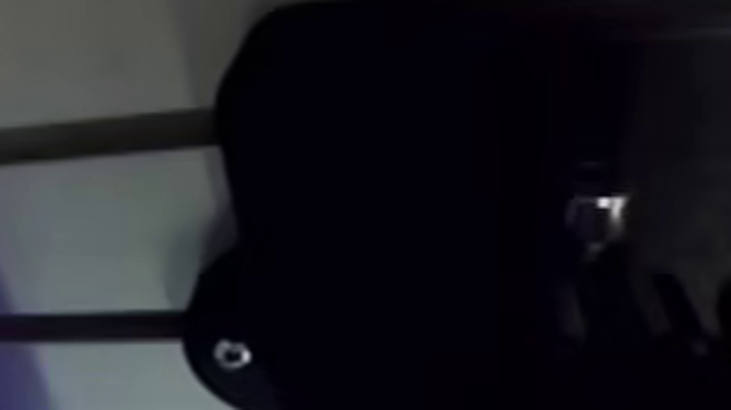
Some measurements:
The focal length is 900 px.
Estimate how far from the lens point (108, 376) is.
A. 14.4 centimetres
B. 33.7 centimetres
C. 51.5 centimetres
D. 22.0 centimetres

D.

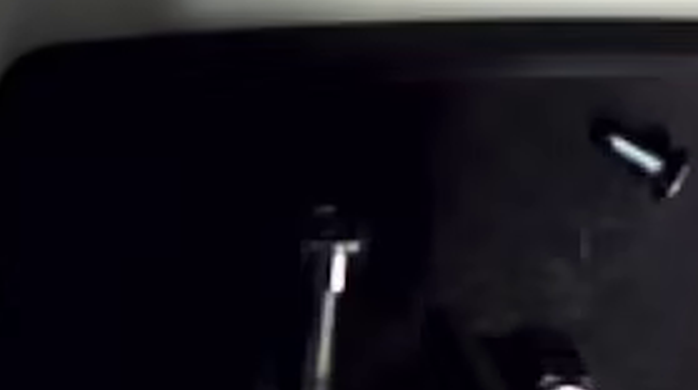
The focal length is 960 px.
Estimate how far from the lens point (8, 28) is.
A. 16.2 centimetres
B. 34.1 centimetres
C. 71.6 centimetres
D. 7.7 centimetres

A.

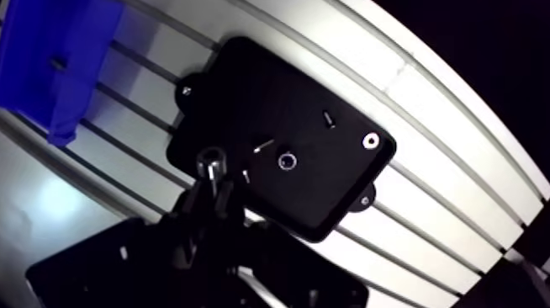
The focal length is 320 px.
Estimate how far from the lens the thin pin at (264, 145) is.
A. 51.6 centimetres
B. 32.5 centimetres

B.

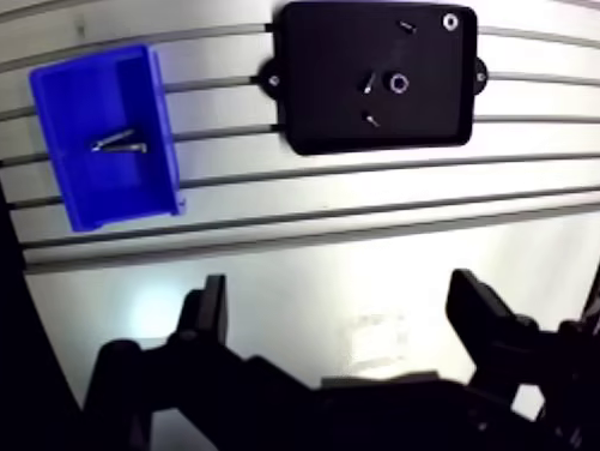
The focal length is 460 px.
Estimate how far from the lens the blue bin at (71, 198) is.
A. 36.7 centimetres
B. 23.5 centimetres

A.

